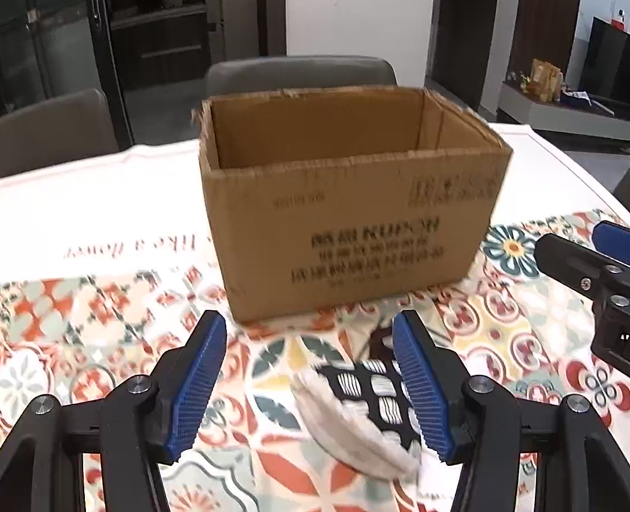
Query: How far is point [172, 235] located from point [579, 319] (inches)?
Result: Close to 18.6 inches.
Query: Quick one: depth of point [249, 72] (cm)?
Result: Looks like 56.5 centimeters.
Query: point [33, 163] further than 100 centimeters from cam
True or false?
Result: False
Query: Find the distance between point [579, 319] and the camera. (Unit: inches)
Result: Its depth is about 11.7 inches.
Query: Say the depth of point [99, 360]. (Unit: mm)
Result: The depth is 267 millimeters.
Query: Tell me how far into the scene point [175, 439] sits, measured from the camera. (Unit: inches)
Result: Point [175, 439] sits about 2.7 inches away.
